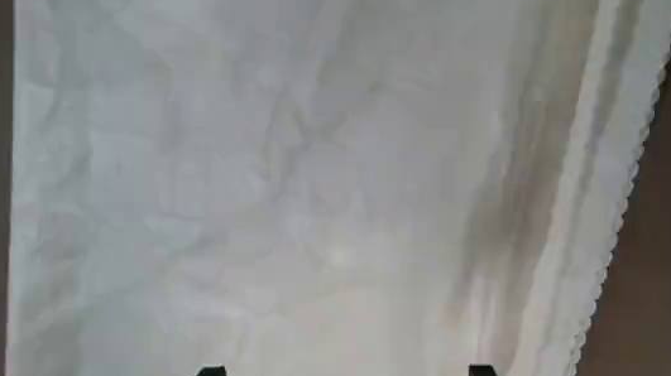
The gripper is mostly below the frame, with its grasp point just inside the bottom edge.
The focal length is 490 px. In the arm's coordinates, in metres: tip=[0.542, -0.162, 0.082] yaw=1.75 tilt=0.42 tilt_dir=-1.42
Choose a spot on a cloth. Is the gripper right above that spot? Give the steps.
Cloth: pixel (330, 135)
Where the gripper would land: (427, 306)
Gap right in the image ≈ -0.049 m
Gap up in the image ≈ 0.079 m
Image right, in the arm's axes = (cos(yaw), sin(yaw)) = (cos(1.75), sin(1.75)) = (-0.178, 0.984)
Image up, in the arm's axes = (-sin(yaw), cos(yaw)) = (-0.984, -0.178)
Move = gap right × image right + gap up × image up = -0.049 × (-0.178, 0.984) + 0.079 × (-0.984, -0.178) = (-0.069, -0.062) m
Goal = tip + move = (0.542, -0.162) + (-0.069, -0.062) = (0.473, -0.224) m
Length of the move = √((-0.069)² + (-0.062)²) = 0.093 m
Lined up (within 0.02 m)? 0.093 ≥ 0.02, so no
